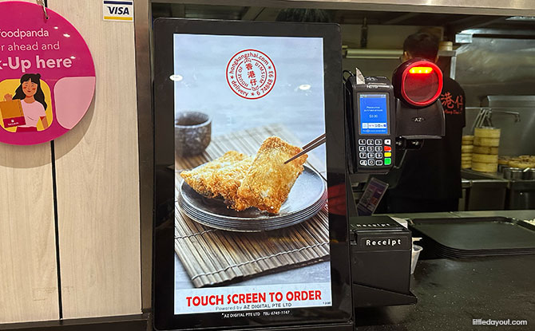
Could you estimate how far the person in black shirt is from the camera, in m? Format: JSON
=> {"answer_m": 3.02}
